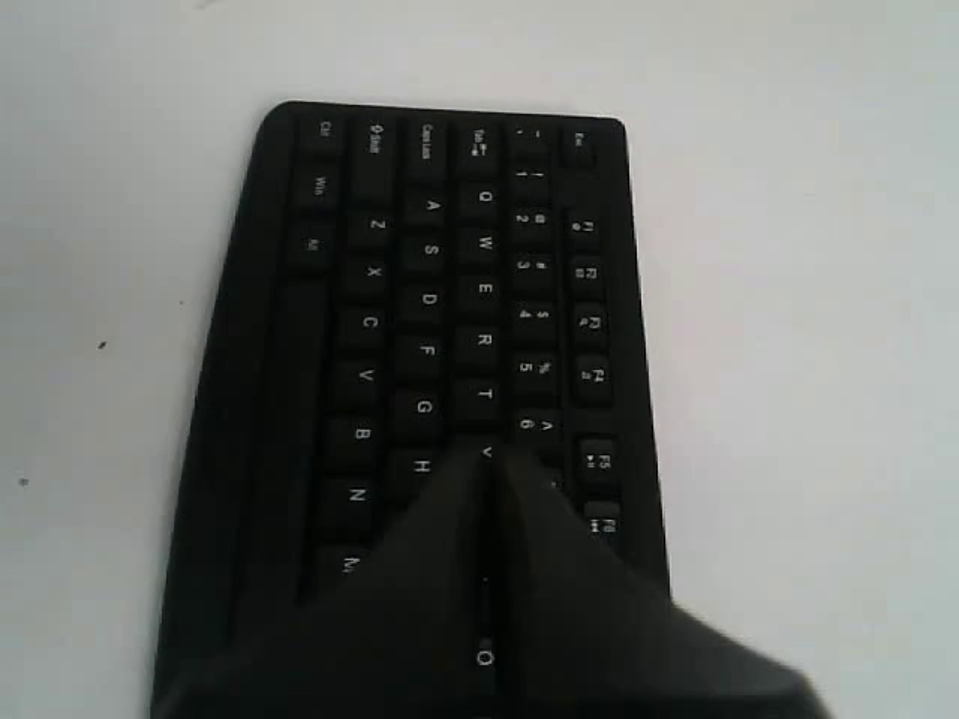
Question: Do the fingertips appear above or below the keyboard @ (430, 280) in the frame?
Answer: The fingertips appear below the keyboard @ (430, 280) in the frame.

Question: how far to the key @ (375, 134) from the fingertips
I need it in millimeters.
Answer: Approximately 188 mm.

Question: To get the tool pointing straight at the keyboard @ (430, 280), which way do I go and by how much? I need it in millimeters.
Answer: Go 16 mm left and 2 mm up.

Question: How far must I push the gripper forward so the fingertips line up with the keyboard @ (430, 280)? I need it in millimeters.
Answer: About 140 mm along the axis.

